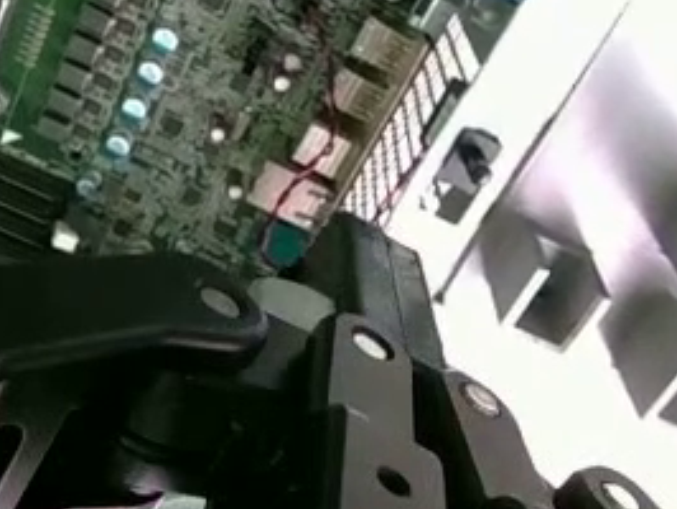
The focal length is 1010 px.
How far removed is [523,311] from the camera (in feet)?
1.240

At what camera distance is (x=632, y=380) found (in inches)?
15.75

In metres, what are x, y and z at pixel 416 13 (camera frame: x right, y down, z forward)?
(0.023, -0.072, 0.313)

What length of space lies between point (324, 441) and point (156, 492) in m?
0.024

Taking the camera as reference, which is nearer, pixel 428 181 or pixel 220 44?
pixel 428 181

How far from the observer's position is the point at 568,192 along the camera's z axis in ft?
1.256

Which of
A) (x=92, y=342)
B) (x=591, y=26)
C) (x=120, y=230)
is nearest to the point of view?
(x=92, y=342)

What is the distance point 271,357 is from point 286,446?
15 millimetres

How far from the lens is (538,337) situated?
14.44 inches

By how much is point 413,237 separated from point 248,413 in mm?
103

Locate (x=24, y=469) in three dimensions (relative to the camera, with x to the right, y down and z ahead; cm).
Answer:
(-3.2, 2.2, 9.9)

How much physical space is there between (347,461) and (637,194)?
31.3cm

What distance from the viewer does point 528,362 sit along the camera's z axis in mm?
423

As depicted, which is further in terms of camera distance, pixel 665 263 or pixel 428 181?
pixel 665 263

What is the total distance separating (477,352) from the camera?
42.0 centimetres

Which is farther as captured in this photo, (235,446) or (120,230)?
(120,230)

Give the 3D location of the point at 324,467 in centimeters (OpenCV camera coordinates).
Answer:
(-0.1, 2.0, 9.2)

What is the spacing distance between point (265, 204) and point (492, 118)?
149mm

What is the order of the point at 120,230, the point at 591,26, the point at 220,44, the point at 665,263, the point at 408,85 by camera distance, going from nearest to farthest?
the point at 591,26 → the point at 408,85 → the point at 220,44 → the point at 120,230 → the point at 665,263

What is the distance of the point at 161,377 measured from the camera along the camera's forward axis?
0.106 metres

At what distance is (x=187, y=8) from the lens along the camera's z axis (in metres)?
0.335

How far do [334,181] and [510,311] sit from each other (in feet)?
0.268

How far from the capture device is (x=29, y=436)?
3.83 inches
